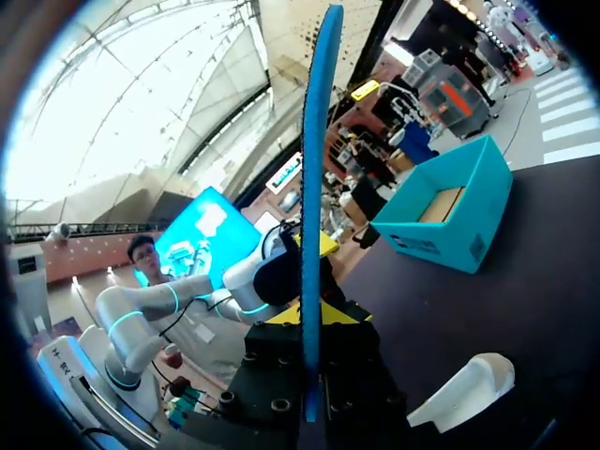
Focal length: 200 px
The spot at pixel (398, 177) is at a depth of 4.29 metres.
Looking at the spot at pixel (196, 125) and the spot at pixel (187, 265), what sits nearer the lens is the spot at pixel (187, 265).
The spot at pixel (268, 136) sits deeper in the scene than the spot at pixel (170, 159), by 1.56 metres.
Depth-wise, of the spot at pixel (394, 85) and the spot at pixel (444, 91), the nearer is the spot at pixel (444, 91).
